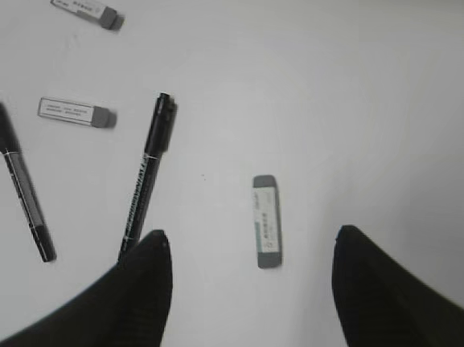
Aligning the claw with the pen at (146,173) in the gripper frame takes 75 mm left and 44 mm down.
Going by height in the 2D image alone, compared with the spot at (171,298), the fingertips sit higher.
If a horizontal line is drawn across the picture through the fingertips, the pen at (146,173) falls above it.
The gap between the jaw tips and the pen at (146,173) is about 189 mm.
